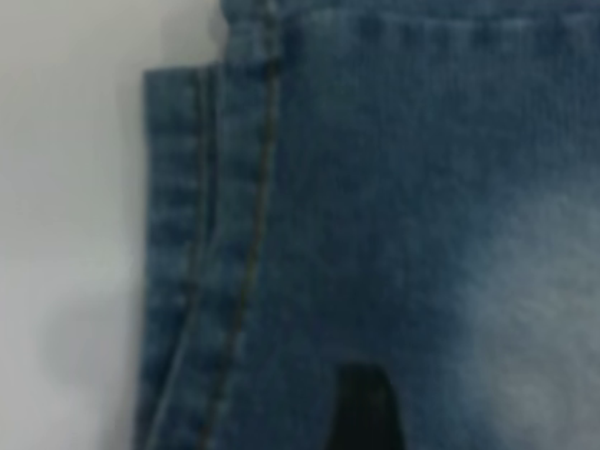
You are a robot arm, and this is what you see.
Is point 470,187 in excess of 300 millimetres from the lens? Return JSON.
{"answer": false}

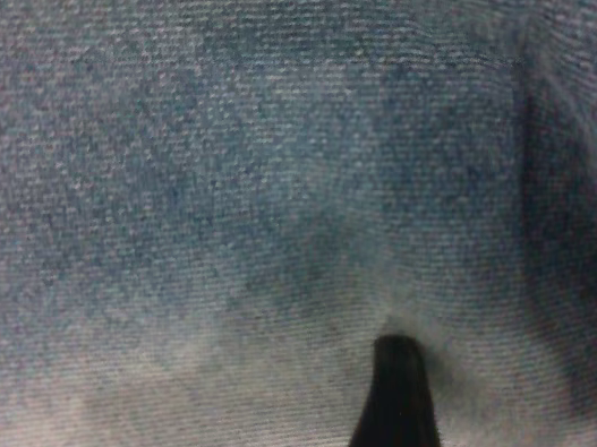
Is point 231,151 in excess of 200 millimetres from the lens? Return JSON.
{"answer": false}

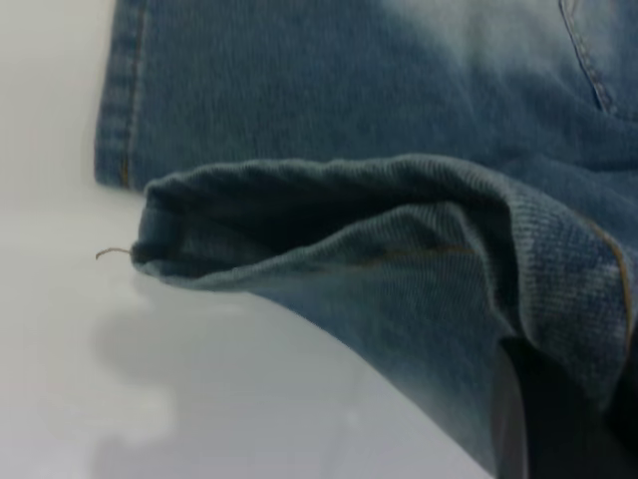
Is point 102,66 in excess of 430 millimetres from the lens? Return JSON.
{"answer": false}

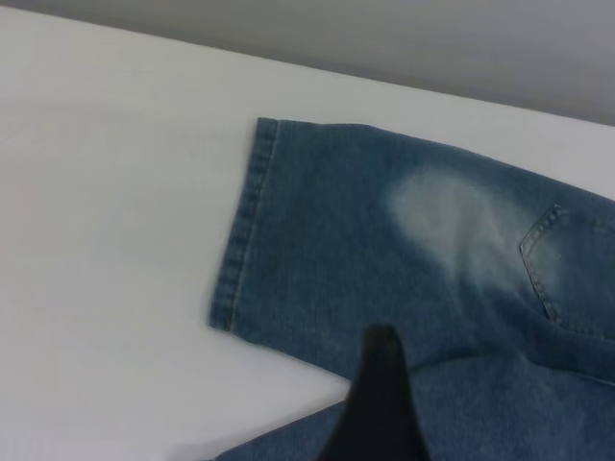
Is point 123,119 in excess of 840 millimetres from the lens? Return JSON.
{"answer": false}

